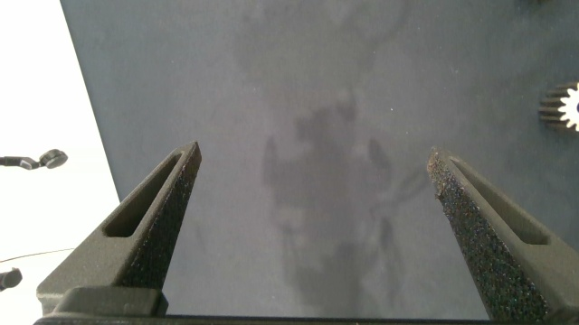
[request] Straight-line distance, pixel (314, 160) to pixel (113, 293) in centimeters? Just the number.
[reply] 25.9
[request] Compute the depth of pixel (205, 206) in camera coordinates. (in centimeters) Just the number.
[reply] 33.4
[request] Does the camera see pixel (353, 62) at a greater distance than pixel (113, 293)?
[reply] Yes
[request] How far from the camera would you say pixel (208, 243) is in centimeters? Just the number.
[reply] 34.2
